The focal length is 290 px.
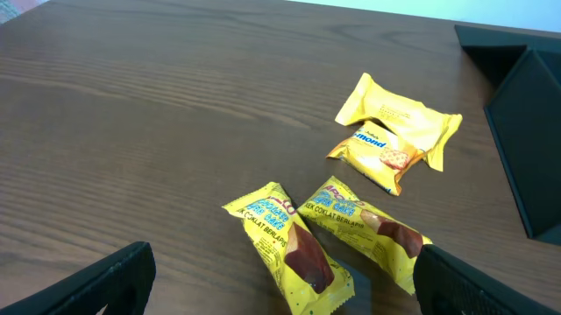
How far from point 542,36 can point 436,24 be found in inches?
6.86

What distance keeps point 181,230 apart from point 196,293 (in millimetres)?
53

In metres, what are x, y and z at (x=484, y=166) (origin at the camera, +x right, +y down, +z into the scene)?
(0.206, 0.009, 0.288)

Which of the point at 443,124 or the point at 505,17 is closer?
the point at 443,124

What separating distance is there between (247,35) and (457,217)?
1.263 feet

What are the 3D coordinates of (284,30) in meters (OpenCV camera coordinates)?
(0.003, -0.212, 0.470)

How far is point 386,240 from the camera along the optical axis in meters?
0.20

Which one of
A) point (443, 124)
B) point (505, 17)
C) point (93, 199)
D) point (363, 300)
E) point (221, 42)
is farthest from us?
point (505, 17)

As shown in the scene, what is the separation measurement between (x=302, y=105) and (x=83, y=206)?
0.796 ft

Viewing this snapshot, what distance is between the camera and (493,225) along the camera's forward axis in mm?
243

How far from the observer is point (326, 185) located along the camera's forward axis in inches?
9.53

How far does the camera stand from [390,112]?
0.29m

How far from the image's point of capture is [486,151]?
0.30 m

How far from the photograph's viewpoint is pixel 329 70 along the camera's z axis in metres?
0.39

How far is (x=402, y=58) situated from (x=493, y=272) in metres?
0.32

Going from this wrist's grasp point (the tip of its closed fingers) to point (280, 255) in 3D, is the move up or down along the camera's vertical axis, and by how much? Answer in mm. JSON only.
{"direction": "down", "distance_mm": 33}

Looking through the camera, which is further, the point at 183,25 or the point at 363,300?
the point at 183,25

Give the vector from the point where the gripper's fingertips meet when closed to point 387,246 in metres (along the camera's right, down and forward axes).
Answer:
(0.074, 0.028, 0.103)

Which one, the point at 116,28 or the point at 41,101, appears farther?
the point at 116,28

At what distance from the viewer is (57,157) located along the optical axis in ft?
0.91

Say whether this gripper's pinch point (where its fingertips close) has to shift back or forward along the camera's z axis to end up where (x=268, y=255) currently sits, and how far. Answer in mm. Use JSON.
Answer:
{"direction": "forward", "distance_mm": 103}

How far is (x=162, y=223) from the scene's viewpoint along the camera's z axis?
9.23 inches

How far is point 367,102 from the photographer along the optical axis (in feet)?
0.99

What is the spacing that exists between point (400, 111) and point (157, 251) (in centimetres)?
25.6

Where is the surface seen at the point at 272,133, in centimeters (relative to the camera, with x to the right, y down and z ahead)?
(-1.1, -2.6, 30.8)

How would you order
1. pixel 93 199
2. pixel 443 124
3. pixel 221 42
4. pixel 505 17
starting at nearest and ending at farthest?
pixel 93 199
pixel 443 124
pixel 221 42
pixel 505 17

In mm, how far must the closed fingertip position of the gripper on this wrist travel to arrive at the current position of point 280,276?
99
